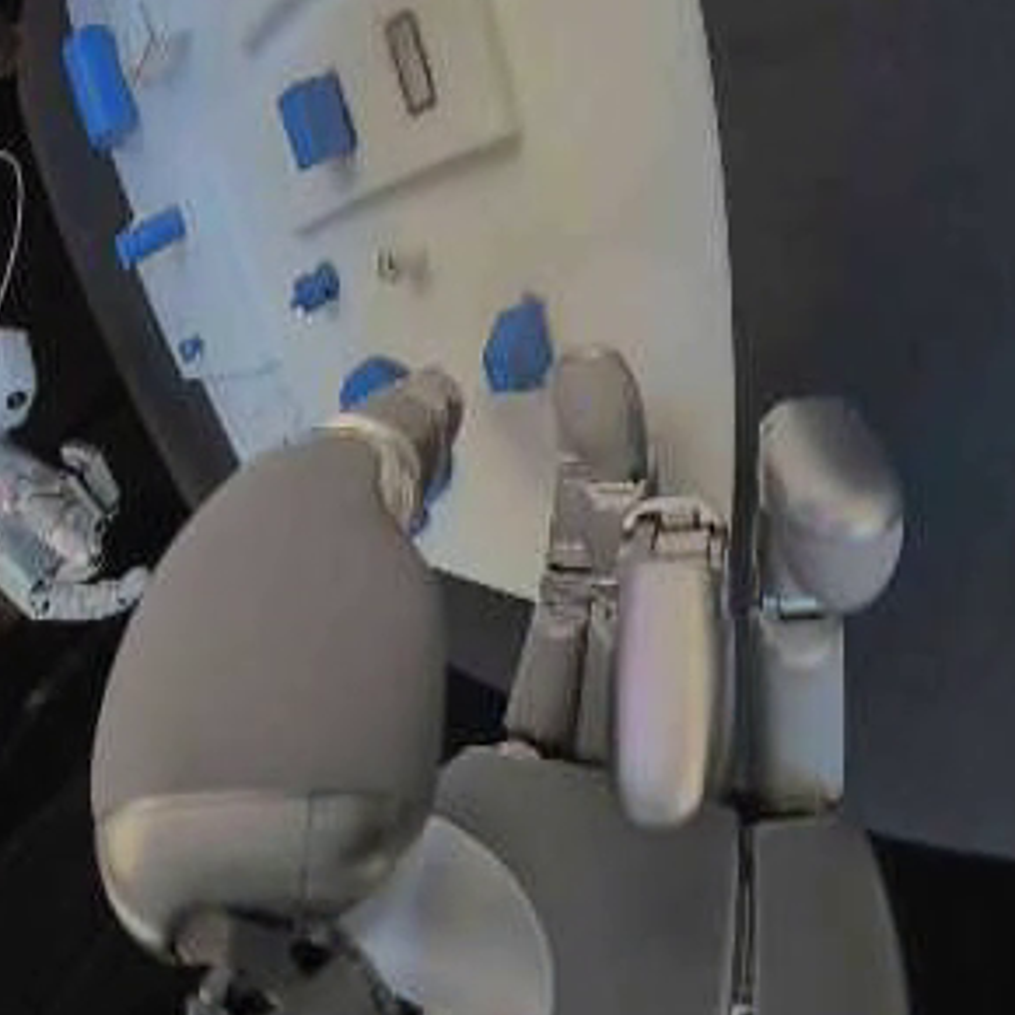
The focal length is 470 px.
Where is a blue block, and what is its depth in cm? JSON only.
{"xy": [320, 127], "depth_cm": 12.6}
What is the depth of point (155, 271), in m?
0.265
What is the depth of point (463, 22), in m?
0.101
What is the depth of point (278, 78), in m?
0.142
